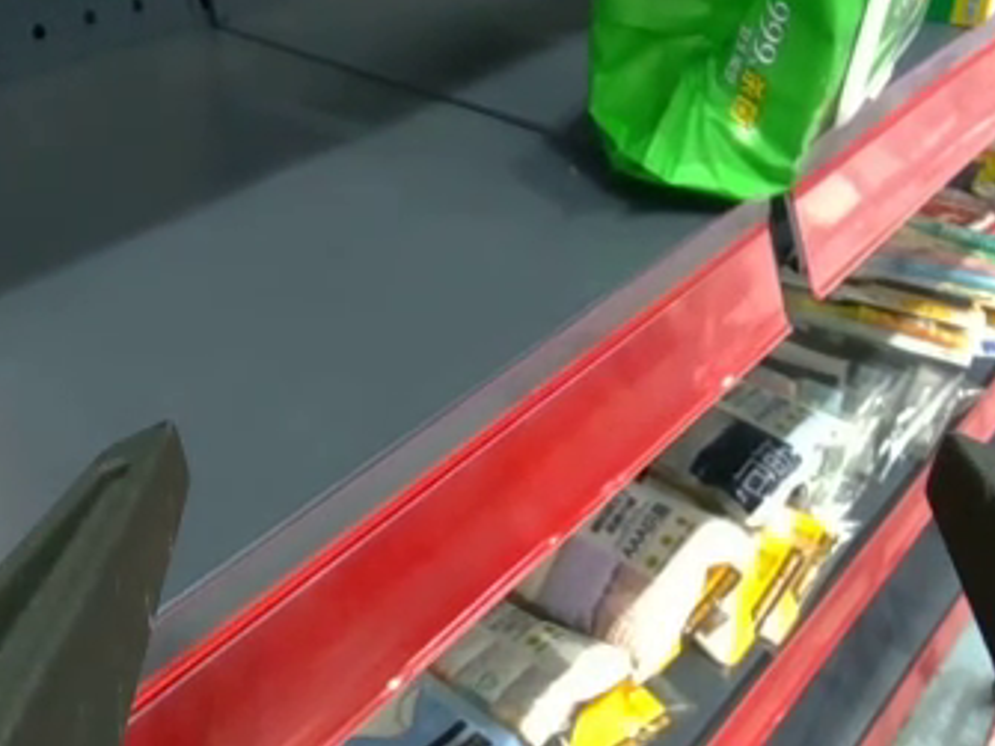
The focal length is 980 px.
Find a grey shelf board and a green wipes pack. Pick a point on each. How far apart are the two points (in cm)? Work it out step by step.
Grey shelf board: pixel (250, 251), depth ≈ 30.4 cm
Green wipes pack: pixel (720, 28), depth ≈ 28.8 cm
Gap across the image ≈ 15.6 cm
Depth gap = 30.4 − 28.8 = 1.6 cm
Distance = √(gap across the image² + depth gap²) = √(15.6² + 1.6²) = 15.7 cm
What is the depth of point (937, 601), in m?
1.182
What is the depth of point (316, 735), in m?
0.218
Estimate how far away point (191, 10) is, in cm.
46.2
